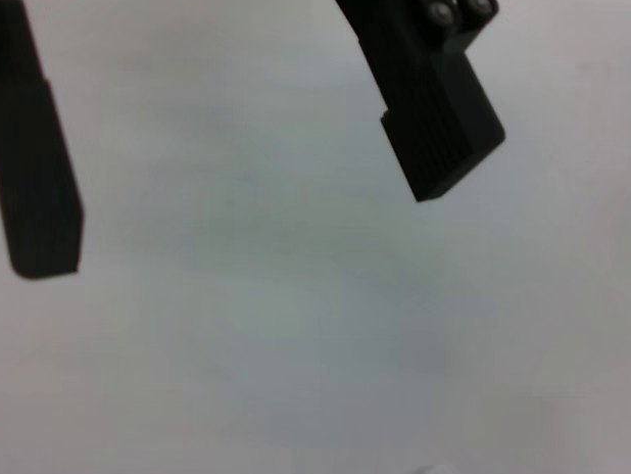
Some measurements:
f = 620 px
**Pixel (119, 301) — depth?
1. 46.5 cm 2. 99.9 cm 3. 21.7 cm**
3

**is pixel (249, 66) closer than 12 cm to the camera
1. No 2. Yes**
1

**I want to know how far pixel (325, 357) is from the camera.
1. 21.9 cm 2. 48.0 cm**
1

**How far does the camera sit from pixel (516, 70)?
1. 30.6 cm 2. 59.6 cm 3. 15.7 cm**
1

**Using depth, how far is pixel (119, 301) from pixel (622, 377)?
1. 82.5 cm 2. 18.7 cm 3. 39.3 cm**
2

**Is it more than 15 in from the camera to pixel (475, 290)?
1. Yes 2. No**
2

